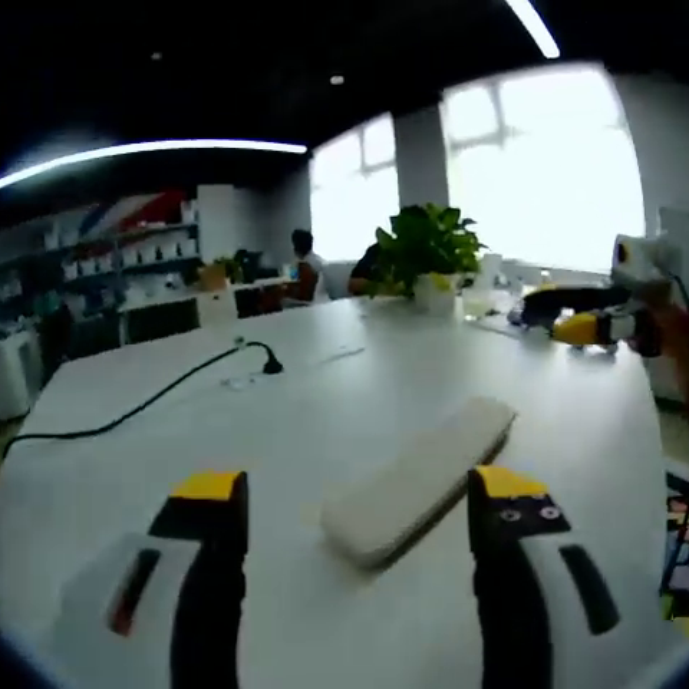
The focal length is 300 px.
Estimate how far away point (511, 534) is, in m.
0.061
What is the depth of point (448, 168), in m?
2.366
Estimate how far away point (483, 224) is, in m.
2.350
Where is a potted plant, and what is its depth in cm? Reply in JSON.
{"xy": [429, 247], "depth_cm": 91.4}
